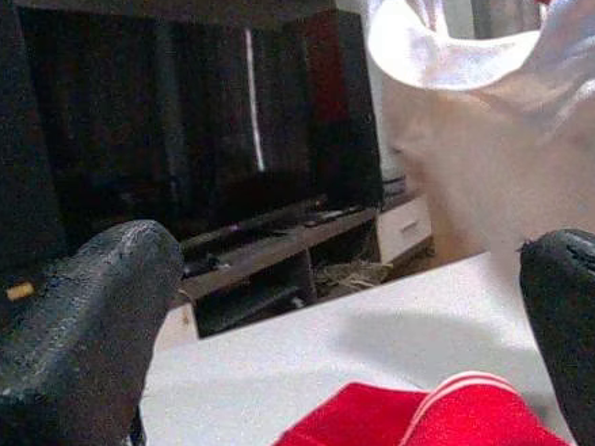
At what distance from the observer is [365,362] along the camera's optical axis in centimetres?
55.1

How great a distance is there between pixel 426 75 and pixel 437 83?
0.039ft

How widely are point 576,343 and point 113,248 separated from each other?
0.071 meters

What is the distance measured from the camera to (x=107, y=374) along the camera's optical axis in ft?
0.236

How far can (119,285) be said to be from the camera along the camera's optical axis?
7.8 cm

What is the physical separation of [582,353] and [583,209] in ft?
0.663

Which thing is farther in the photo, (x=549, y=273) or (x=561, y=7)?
(x=561, y=7)

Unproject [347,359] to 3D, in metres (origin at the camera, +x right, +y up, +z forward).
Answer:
(0.052, -0.140, 0.566)

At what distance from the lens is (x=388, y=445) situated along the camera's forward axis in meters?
0.216

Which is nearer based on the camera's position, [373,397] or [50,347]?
[50,347]

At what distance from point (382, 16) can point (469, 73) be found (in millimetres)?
89

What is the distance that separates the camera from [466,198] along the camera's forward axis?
0.329 metres

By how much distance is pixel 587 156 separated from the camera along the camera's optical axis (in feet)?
0.822

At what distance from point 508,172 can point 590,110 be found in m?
0.062

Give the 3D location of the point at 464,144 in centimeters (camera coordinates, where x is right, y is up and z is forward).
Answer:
(9.7, 4.6, 31.8)

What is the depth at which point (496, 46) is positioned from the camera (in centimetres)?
29.8

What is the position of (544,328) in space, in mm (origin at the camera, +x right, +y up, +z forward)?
(42, -18, 92)

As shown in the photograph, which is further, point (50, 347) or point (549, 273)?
point (549, 273)

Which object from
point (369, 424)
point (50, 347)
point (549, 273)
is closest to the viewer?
point (50, 347)

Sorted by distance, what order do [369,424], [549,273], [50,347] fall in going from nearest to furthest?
[50,347], [549,273], [369,424]

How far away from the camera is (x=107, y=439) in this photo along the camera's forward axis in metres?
0.072

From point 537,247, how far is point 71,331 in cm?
7.4

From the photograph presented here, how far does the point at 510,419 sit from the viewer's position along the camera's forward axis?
186 millimetres
